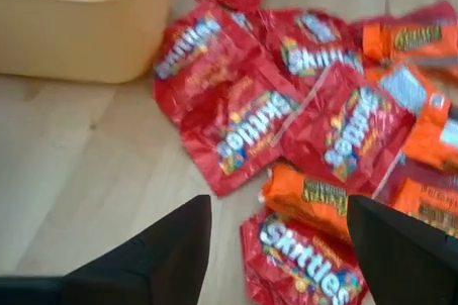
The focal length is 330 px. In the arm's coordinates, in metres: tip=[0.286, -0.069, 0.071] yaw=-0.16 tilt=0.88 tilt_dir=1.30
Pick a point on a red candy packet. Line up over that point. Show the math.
Red candy packet: at (306, 287)
Spot straight below the gripper: (254, 260)
Error right in the image ≈ 0.026 m
Error up in the image ≈ -0.014 m
Image right, in the arm's axes = (cos(yaw), sin(yaw)) = (cos(-0.16), sin(-0.16)) = (0.987, -0.159)
Image up, in the arm's axes = (-sin(yaw), cos(yaw)) = (0.159, 0.987)
Move = error right * image right + error up * image up = 0.026 * (0.987, -0.159) + (-0.014) * (0.159, 0.987) = (0.023, -0.018) m
New position = tip + move = (0.286, -0.069) + (0.023, -0.018) = (0.309, -0.087) m
Distance to move = sqrt(0.023^2 + (-0.018)^2) = 0.029 m
Lined up before moving (within 0.02 m)? 0.029 >= 0.02, so no
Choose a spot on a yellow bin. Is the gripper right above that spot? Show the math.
Yellow bin: at (66, 24)
Spot straight below the gripper: (254, 260)
Error right in the image ≈ -0.104 m
Error up in the image ≈ 0.104 m
Image right, in the arm's axes = (cos(yaw), sin(yaw)) = (cos(-0.16), sin(-0.16)) = (0.987, -0.159)
Image up, in the arm's axes = (-sin(yaw), cos(yaw)) = (0.159, 0.987)
Move = error right * image right + error up * image up = -0.104 * (0.987, -0.159) + 0.104 * (0.159, 0.987) = (-0.086, 0.119) m
New position = tip + move = (0.286, -0.069) + (-0.086, 0.119) = (0.200, 0.050) m
Distance to move = sqrt((-0.086)^2 + 0.119^2) = 0.147 m
Lined up (within 0.02 m)? 0.147 >= 0.02, so no
